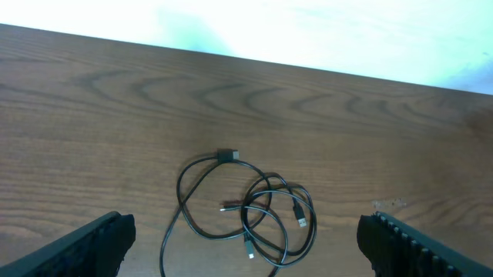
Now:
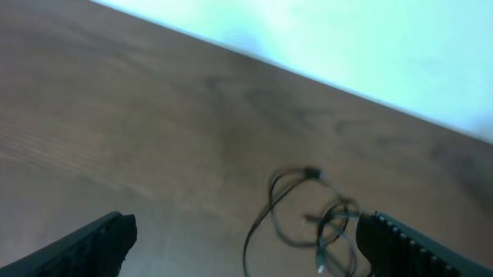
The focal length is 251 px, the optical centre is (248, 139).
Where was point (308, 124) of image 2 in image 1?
[212, 103]
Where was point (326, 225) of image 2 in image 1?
[250, 207]
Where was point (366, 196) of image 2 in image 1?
[288, 164]
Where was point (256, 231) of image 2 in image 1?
[171, 236]
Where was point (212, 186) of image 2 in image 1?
[109, 200]
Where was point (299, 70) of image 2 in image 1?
[191, 47]
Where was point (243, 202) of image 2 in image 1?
[151, 208]
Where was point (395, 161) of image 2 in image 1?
[312, 120]
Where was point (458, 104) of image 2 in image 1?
[358, 49]
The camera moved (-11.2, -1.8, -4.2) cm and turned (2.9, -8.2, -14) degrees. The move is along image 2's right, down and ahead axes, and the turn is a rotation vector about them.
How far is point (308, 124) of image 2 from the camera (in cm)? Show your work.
In image 1: (212, 103)
Lens distortion: small
Without the rotation = (212, 103) rotated by (-2.9, 8.2, 14) degrees = (256, 113)
Shift in x = 256 − 308 = -52 px
Pixels from centre = 256 − 248 = 8 px
Depth = (focal length × move right − pixels from centre × move ahead) / shift = (251 × (-11.2) − 8 × (-4.2)) / (-52) = (-2811.2 − (-33.6)) / (-52) = -2777.6 / (-52) = 53.4 cm
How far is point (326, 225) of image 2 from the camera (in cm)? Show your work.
In image 1: (250, 207)
Lens distortion: small
Without the rotation = (250, 207) rotated by (-2.9, 8.2, 14) degrees = (268, 224)
Shift in x = 268 − 326 = -58 px
Pixels from centre = 268 − 248 = 20 px
Depth = (focal length × move right − pixels from centre × move ahead) / shift = (251 × (-11.2) − 20 × (-4.2)) / (-58) = (-2811.2 − (-84)) / (-58) = -2727.2 / (-58) = 47.0 cm
